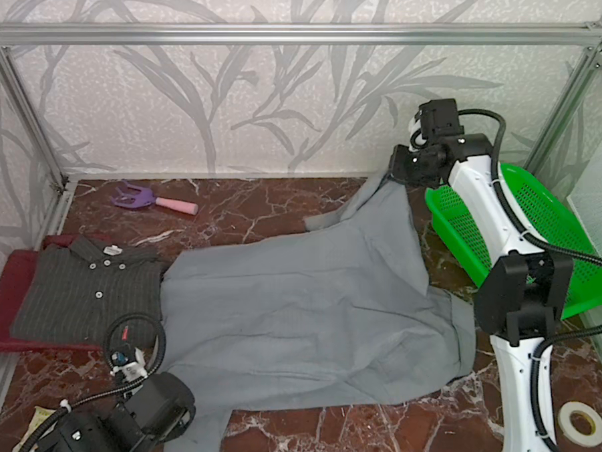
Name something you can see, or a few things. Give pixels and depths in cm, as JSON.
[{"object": "maroon folded shirt", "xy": [9, 284], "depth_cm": 102.1}, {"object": "dark striped folded shirt", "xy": [83, 289], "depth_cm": 96.7}, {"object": "purple pink toy rake", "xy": [135, 197], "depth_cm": 121.3}]
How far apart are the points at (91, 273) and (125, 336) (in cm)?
15.9
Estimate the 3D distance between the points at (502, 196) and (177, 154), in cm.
80.4
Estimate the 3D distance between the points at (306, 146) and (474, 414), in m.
0.698
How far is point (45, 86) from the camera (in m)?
1.076
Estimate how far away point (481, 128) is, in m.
1.192
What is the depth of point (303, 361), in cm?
88.4
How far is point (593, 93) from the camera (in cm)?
105.6
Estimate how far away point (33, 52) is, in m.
1.017
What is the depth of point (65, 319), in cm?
91.5
